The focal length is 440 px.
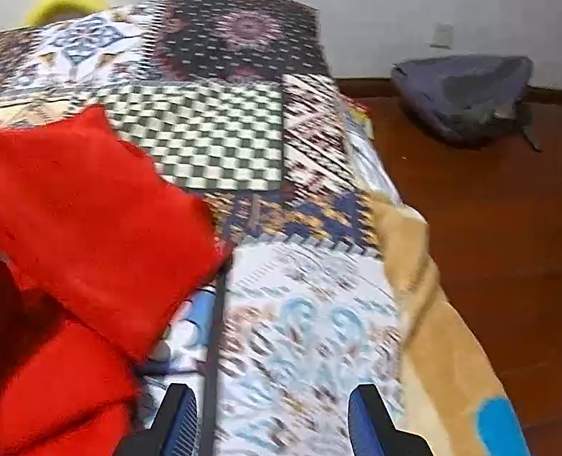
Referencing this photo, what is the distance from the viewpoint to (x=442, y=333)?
10.09 inches

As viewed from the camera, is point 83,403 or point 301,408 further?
point 301,408

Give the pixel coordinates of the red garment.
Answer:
(81, 217)

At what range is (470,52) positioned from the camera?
4.653 ft

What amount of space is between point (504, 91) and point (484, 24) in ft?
1.094

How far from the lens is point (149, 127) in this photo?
0.470 metres

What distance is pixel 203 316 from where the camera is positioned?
0.731 feet

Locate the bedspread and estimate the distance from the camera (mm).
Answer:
(317, 332), 222 mm

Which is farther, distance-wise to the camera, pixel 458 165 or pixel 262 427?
pixel 458 165

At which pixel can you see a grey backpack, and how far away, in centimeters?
(468, 96), 120.8 centimeters

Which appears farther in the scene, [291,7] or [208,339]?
[291,7]

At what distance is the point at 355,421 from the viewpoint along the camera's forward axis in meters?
0.101

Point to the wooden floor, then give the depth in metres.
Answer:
(511,246), 1.047 metres

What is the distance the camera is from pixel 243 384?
0.613 ft

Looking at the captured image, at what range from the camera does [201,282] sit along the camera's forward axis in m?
0.243

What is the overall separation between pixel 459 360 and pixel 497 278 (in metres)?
0.843

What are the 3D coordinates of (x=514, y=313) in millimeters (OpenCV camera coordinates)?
(538, 181, 901)

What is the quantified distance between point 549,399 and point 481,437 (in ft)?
2.497

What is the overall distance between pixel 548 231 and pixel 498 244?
193 mm

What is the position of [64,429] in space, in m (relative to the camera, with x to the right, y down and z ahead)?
(-0.090, 0.081, 0.153)

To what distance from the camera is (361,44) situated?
1.394 meters
